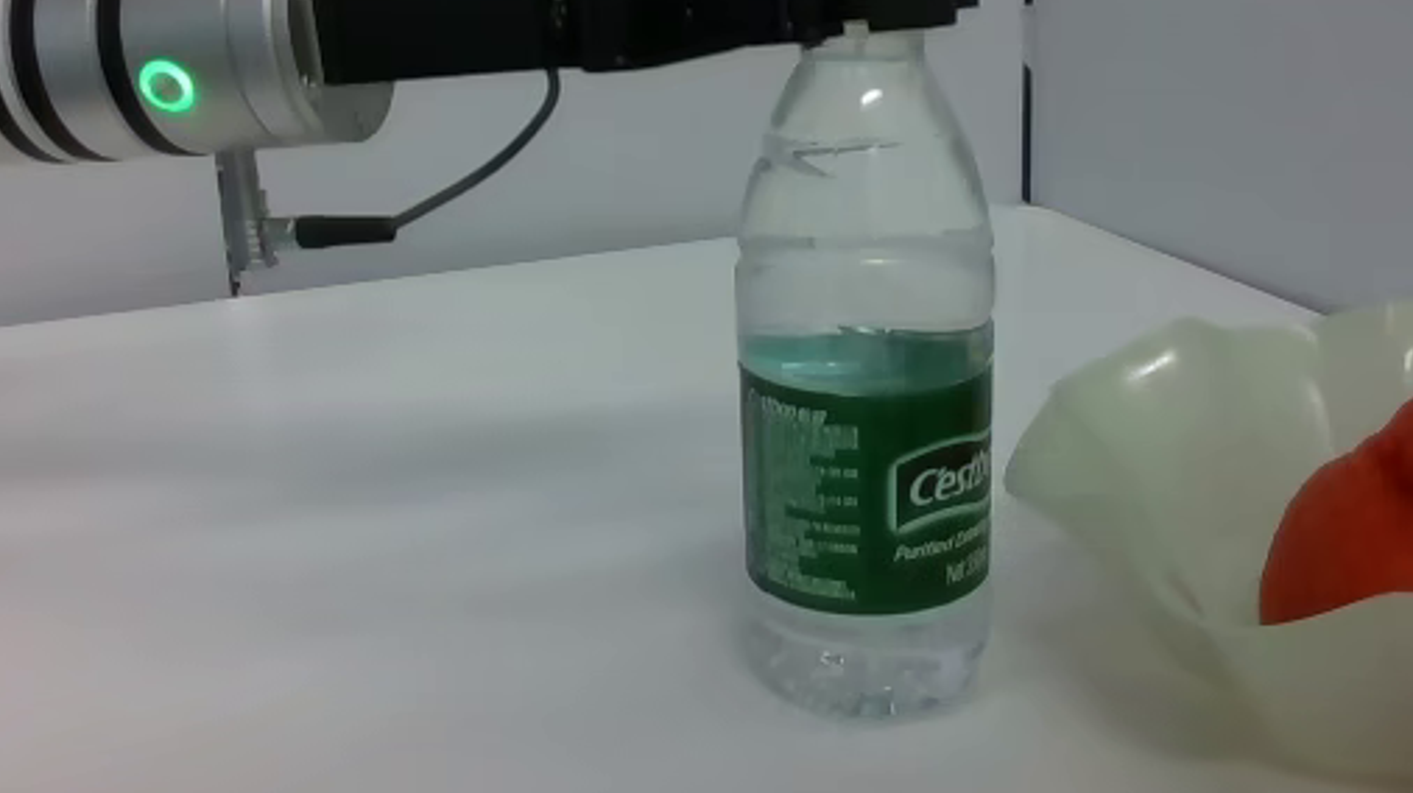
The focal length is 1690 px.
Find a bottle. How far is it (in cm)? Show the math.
Location: (869, 266)
Opposite edges: (865, 34), (865, 719)
Apparent span = 719 − 34 = 685 px
Real span ≈ 15.8 cm
Distance = focal length × real span / apparent span = 1690 × 15.8 / 685 = 39.0 cm
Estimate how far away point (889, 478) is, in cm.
37.7
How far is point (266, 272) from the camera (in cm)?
78.6
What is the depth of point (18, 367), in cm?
66.8
